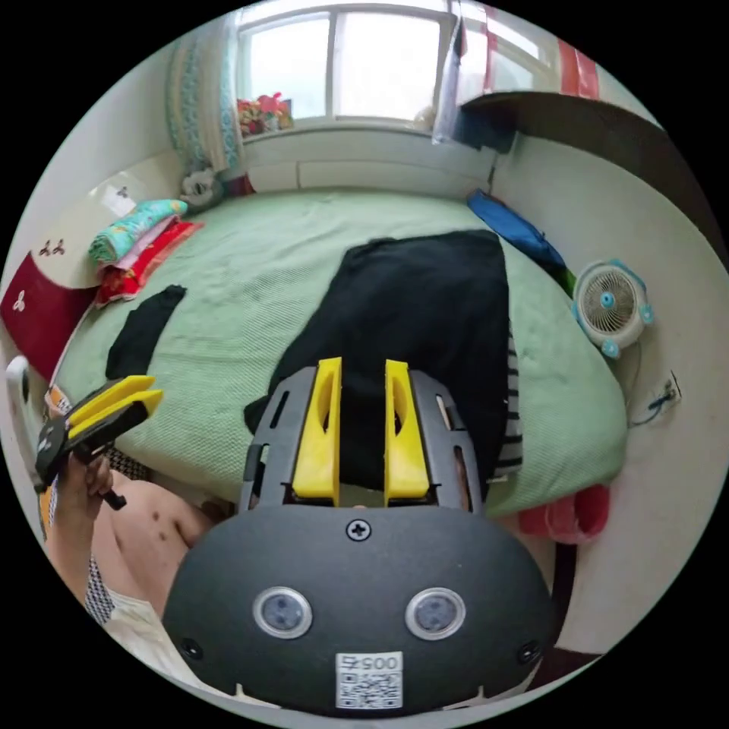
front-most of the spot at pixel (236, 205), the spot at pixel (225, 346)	spot at pixel (225, 346)
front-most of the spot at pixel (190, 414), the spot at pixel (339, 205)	spot at pixel (190, 414)
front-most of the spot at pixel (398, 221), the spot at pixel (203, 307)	spot at pixel (203, 307)
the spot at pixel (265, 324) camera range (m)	0.44
